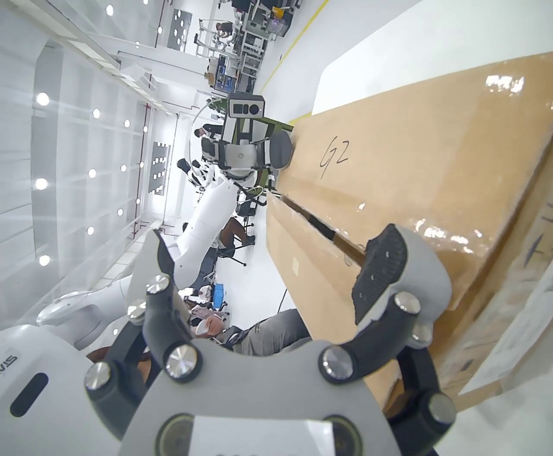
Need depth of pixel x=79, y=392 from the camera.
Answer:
30.7 cm
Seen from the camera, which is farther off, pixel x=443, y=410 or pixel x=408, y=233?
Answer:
Pixel x=408, y=233
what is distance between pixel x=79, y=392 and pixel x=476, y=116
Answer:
56.8 cm
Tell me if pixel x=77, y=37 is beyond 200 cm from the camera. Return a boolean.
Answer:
True
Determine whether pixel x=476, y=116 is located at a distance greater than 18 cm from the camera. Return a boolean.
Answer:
False
